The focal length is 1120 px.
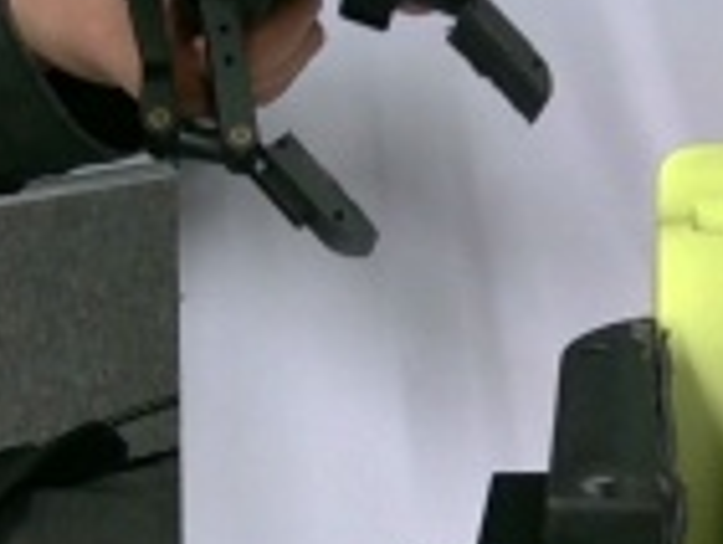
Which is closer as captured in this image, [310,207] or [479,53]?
[310,207]

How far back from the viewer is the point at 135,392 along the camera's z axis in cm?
125.9

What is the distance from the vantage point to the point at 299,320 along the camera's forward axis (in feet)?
1.520

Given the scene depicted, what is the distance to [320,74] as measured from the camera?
21.28 inches

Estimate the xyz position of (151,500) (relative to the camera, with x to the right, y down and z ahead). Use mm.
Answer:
(-95, 108, 554)

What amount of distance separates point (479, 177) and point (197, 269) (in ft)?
0.404

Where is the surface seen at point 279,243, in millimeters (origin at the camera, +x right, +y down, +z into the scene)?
(-32, -11, 487)

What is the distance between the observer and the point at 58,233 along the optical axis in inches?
55.33

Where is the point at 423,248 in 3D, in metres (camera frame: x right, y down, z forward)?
(0.027, -0.009, 0.472)

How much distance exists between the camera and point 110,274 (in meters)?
1.354

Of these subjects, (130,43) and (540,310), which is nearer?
(130,43)

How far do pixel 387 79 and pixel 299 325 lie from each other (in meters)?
0.135

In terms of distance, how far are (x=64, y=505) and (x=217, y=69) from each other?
0.951 feet

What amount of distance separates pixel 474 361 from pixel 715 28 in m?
0.206

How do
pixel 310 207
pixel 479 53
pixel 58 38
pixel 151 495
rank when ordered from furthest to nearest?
pixel 151 495 → pixel 58 38 → pixel 479 53 → pixel 310 207

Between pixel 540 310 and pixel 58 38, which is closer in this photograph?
pixel 58 38

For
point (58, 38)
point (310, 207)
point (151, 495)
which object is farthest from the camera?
point (151, 495)

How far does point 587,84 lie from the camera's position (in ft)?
1.656

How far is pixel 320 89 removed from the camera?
1.760ft

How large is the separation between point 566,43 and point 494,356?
17.0cm

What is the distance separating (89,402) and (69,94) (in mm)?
866

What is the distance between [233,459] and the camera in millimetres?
434

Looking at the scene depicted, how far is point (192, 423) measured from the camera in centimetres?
44.5
